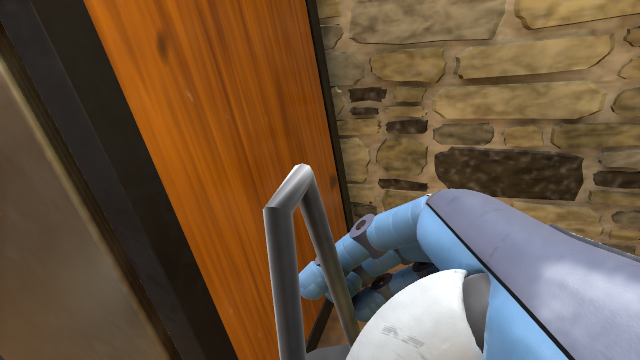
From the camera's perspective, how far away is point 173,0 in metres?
0.359

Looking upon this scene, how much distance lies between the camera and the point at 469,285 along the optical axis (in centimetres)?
7.7

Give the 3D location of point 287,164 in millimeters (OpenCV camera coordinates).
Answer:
(-51, -24, 581)

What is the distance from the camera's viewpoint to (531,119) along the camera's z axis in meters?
0.651

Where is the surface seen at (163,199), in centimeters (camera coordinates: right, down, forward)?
(-14.5, 1.8, 34.5)

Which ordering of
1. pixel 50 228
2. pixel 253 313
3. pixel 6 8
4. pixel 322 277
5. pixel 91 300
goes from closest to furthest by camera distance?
1. pixel 322 277
2. pixel 6 8
3. pixel 50 228
4. pixel 91 300
5. pixel 253 313

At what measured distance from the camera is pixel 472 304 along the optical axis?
2.87 inches

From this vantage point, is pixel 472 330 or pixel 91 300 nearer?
pixel 472 330

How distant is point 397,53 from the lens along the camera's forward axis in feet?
2.187

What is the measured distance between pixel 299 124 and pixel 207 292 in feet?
1.036

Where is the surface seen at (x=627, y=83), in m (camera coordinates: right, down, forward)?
(0.478, -0.150, 0.578)

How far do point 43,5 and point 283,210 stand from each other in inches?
10.36

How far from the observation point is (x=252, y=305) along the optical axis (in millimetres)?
493

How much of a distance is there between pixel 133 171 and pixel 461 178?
61.7 cm

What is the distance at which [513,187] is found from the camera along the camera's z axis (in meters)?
0.719

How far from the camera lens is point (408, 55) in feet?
2.171

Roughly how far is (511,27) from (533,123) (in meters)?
0.170

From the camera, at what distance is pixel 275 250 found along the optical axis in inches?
3.88

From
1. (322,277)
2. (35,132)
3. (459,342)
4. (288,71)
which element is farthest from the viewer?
(288,71)

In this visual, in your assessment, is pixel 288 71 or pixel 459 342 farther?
pixel 288 71

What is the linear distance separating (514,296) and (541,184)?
2.423 feet

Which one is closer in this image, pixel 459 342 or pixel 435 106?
pixel 459 342

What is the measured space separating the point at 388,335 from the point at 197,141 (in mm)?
354
